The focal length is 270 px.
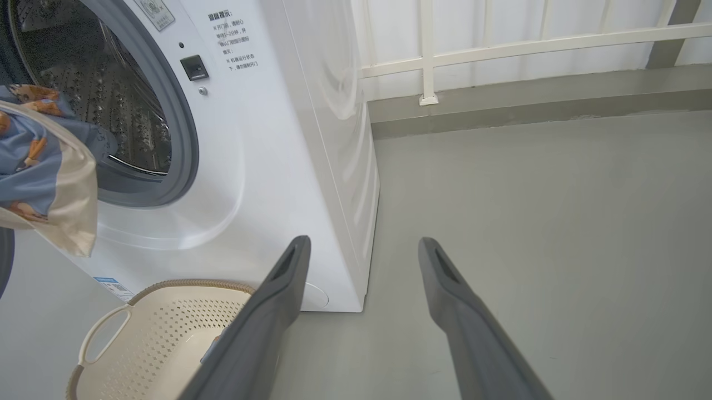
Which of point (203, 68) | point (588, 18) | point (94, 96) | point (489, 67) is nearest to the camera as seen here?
point (203, 68)

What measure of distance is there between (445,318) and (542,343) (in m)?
0.460

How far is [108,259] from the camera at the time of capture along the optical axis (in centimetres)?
49.7

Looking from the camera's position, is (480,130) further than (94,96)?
Yes

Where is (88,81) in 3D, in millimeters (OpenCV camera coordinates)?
(-487, -218, 480)

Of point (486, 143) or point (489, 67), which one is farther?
point (489, 67)

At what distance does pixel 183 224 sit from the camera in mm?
423

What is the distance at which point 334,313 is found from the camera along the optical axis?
524 mm

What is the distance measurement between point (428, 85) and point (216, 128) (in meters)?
0.890

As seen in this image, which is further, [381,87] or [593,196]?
[381,87]

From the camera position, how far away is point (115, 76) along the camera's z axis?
53.1 centimetres

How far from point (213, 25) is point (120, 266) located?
1.668 feet

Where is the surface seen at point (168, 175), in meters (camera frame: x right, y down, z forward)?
(-0.245, -0.032, 0.359)

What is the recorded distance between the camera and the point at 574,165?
0.717 meters

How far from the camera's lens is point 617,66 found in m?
0.953

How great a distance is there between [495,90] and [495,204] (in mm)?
600

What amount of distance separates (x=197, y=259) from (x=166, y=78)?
293 millimetres

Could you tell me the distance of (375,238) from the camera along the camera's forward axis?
0.657 m

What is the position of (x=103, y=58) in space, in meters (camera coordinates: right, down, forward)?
(-0.489, -0.278, 0.512)

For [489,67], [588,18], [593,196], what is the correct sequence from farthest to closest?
[489,67], [588,18], [593,196]

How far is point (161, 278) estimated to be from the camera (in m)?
0.511

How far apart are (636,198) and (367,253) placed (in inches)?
24.16

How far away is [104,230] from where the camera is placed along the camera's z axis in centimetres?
45.2
